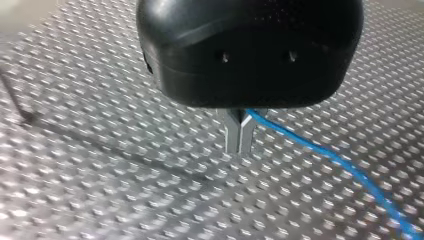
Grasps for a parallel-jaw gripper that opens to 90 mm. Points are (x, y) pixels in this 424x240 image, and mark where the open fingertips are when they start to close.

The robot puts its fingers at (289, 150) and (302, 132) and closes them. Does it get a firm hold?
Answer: Yes

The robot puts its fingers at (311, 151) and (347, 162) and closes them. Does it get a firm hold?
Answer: No

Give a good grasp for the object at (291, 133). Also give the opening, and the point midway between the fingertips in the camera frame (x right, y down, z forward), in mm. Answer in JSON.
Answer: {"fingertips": [[306, 157], [315, 139]], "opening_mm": 29, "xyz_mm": [102, 23, 322]}

